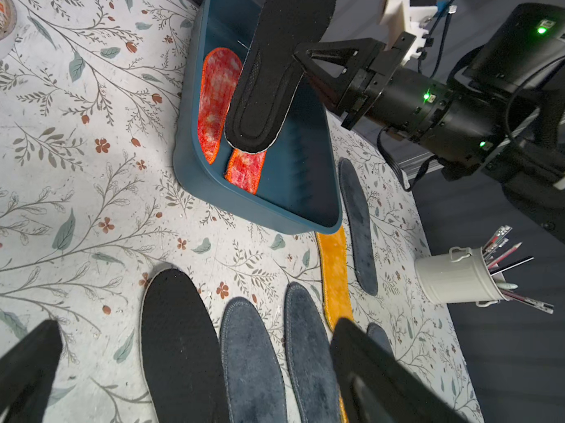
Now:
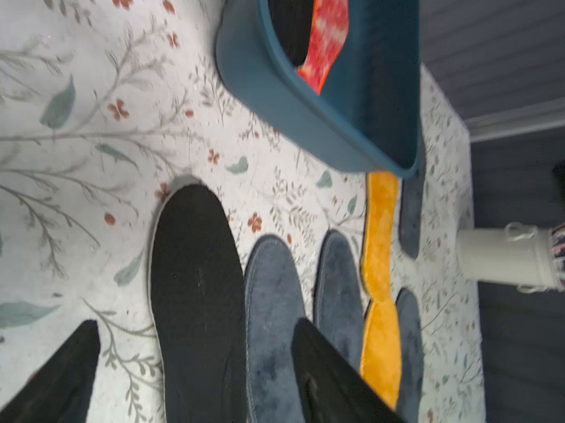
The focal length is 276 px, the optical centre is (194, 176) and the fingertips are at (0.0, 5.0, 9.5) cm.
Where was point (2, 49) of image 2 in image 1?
[24, 202]
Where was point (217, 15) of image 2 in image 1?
[172, 138]
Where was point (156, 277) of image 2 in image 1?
[146, 350]
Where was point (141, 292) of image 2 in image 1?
[136, 365]
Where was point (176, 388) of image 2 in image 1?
out of view
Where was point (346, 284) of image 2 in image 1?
[311, 329]
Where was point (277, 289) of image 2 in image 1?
[249, 344]
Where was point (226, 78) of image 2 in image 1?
[183, 183]
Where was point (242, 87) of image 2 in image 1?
[195, 188]
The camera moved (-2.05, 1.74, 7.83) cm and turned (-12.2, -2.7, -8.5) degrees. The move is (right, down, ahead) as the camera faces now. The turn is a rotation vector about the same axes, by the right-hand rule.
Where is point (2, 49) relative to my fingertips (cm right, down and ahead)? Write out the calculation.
In image 1: (24, 202)
Lens distortion: small, but non-square pixels can throw off triangulation
Depth by eye ≈ 15.2 cm
Right of the camera ≈ -10.6 cm
Down from the camera ≈ -6.6 cm
From the fingertips = (right, down, depth) - fingertips = (-10.6, -6.6, 15.2) - (0.0, 5.0, 9.5) = (-10.6, -11.6, 5.7) cm
Is that point where the fingertips would close? no
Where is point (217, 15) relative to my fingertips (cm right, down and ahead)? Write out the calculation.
In image 1: (172, 138)
Lens distortion: small, but non-square pixels can throw off triangulation
Depth by eye ≈ 24.7 cm
Right of the camera ≈ 2.1 cm
Down from the camera ≈ -13.5 cm
From the fingertips = (right, down, depth) - fingertips = (2.1, -13.5, 24.7) - (0.0, 5.0, 9.5) = (2.1, -18.5, 15.2) cm
Is that point where the fingertips would close? no
